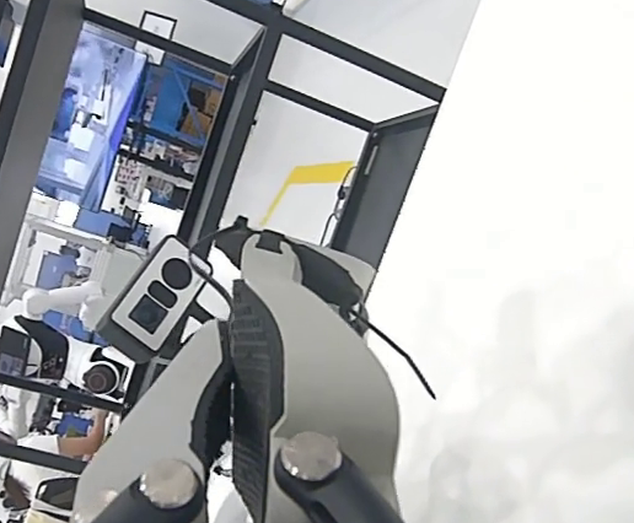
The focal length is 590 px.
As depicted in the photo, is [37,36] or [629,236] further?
[37,36]

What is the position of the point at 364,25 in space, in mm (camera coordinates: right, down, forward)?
(224, -1210, 3114)

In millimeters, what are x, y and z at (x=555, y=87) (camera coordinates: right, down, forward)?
(178, -130, 468)

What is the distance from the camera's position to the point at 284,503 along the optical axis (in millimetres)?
83

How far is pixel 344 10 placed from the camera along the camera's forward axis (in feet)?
11.603

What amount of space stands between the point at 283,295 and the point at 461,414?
370mm

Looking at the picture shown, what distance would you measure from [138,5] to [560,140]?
12.200 feet

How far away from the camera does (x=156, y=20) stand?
359.9 cm

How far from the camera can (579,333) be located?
1.221 feet

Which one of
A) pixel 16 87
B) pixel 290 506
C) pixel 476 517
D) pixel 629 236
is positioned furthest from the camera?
pixel 16 87

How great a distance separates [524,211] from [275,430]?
401 millimetres

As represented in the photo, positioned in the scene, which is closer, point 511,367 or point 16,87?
point 511,367

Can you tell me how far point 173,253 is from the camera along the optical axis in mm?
336

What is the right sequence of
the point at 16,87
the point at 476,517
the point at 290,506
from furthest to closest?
the point at 16,87
the point at 476,517
the point at 290,506

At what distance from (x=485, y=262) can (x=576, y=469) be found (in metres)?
0.179

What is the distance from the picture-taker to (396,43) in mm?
2620

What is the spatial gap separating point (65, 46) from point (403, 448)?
0.856 metres

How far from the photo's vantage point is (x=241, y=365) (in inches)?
4.50

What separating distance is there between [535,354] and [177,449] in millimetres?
350

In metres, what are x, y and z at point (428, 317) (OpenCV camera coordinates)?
(0.092, 0.050, 0.528)

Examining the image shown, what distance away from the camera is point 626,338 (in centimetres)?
34.2

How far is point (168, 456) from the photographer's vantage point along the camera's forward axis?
9.1cm
